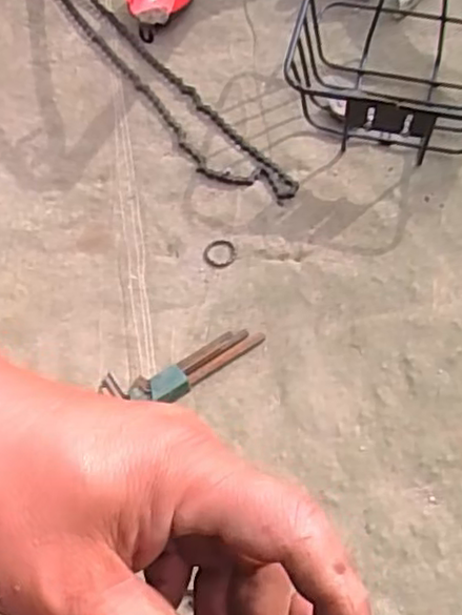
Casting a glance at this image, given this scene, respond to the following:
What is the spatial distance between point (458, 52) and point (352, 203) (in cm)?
28.1

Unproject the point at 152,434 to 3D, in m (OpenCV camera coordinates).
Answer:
(-0.023, 0.037, 0.202)

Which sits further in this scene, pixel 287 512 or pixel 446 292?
pixel 446 292

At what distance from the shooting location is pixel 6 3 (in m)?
1.026

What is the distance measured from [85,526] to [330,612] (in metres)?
0.074

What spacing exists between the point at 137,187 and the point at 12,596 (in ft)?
2.306

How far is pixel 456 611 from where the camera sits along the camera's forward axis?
0.623 meters

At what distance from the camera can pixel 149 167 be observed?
870 mm

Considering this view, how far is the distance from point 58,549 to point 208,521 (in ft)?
0.137

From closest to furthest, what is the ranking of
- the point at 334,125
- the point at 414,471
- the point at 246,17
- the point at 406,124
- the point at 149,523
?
the point at 149,523 < the point at 414,471 < the point at 406,124 < the point at 334,125 < the point at 246,17

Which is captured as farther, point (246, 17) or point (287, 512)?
point (246, 17)

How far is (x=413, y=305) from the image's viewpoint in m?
0.764

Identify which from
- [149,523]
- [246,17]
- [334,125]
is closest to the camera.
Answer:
[149,523]

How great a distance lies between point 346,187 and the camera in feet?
2.747

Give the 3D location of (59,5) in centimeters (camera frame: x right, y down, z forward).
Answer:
(-24.1, -42.4, 100.8)

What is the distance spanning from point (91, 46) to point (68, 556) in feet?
2.943

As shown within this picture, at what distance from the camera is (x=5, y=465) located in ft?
0.624

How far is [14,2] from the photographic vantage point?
3.357 feet

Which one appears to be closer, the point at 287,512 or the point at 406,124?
the point at 287,512

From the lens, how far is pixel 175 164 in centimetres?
86.8

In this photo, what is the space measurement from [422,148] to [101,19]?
1.573 feet

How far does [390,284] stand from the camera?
30.45 inches

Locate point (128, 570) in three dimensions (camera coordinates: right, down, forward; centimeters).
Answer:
(-3.0, 7.7, 20.1)
